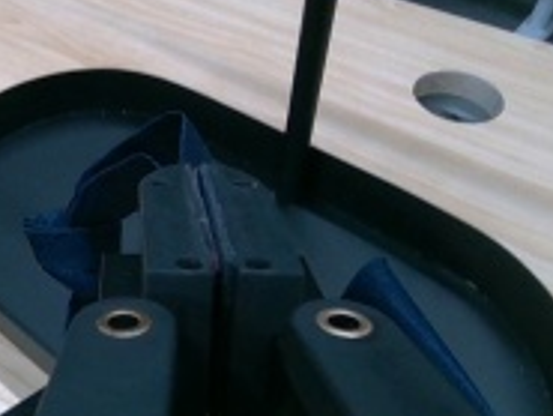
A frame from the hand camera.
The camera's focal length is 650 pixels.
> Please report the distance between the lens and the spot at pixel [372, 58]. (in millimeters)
~424 millimeters
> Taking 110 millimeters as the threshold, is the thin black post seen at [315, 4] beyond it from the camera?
yes
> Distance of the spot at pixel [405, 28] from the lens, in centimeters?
~45 centimeters
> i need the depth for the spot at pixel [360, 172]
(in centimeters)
~30 centimeters
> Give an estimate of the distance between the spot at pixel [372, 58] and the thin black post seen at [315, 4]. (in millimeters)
~196 millimeters
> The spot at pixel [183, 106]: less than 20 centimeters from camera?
no
